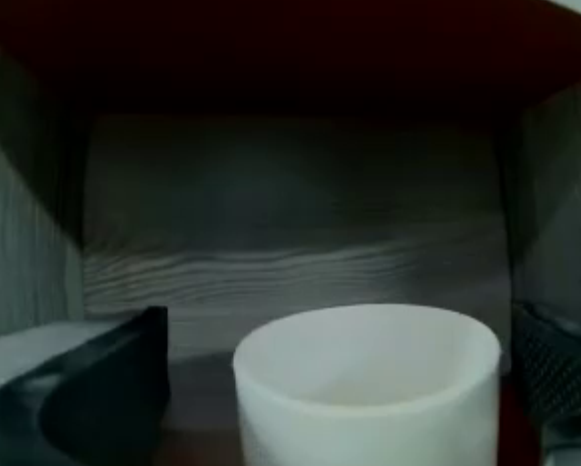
From where the picture was taken, the spot at pixel (322, 147) is about 7.6 inches away.
The image puts the spot at pixel (318, 137) at a depth of 7.5 inches.
The spot at pixel (90, 35) has a depth from the camera of 3.6 inches.
Relative to the camera, the spot at pixel (192, 227) sits at a depth of 7.3 inches.
The image puts the spot at pixel (476, 133) at a depth of 8.0 inches.
